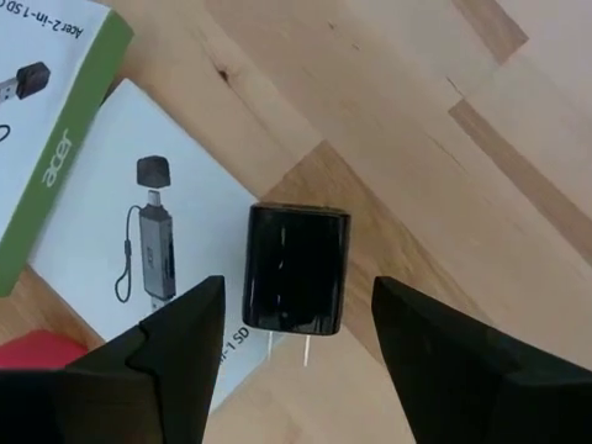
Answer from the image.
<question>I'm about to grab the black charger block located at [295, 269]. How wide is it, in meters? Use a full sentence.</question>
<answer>In reality, the black charger block located at [295, 269] is 0.030 m wide.</answer>
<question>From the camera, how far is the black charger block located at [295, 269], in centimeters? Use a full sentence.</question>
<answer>The distance between the lens and the black charger block located at [295, 269] is 12.2 cm.</answer>
